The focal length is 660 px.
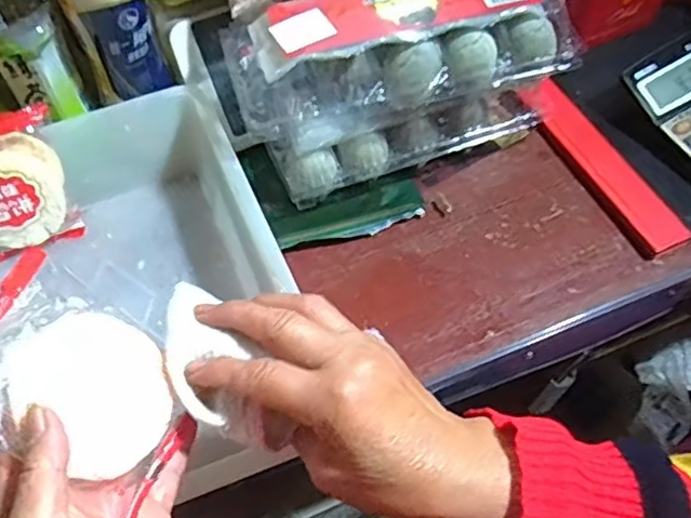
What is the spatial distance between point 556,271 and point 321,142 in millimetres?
212

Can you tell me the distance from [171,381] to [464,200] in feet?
1.096

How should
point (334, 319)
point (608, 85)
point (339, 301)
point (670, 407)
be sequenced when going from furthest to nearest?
point (670, 407) → point (608, 85) → point (339, 301) → point (334, 319)

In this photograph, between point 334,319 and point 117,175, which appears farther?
point 117,175

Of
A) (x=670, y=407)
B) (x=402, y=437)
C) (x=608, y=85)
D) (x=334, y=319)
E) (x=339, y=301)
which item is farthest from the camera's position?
(x=670, y=407)

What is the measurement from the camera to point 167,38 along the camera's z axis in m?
0.585

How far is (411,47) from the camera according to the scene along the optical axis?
0.483 m

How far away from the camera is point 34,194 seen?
0.508 m

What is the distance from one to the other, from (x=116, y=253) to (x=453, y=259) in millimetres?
276

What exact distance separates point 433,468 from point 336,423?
0.159ft

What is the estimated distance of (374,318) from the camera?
512mm

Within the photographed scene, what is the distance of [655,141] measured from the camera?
1.883 feet

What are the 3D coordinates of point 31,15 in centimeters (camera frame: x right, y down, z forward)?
(-22.9, -17.6, 49.2)

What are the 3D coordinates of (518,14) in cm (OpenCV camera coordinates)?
(12.4, -17.3, 49.5)

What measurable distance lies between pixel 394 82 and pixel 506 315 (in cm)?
19.4

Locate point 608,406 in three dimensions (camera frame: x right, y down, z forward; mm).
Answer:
(445, 252, 1117)

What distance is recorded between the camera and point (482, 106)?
0.554 meters

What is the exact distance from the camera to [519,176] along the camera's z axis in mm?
584

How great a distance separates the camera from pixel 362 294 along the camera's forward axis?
522mm

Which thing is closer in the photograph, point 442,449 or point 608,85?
point 442,449

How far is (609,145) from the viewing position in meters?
0.576

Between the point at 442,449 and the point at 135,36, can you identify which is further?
the point at 135,36
